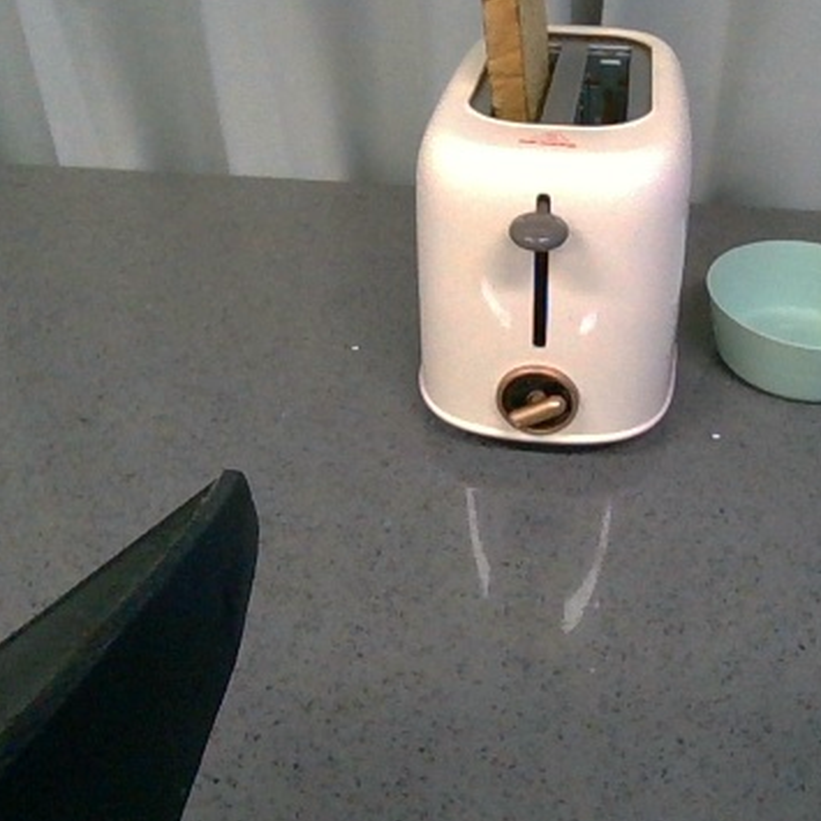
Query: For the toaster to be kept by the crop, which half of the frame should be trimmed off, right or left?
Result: left
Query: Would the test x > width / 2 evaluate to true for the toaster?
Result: yes
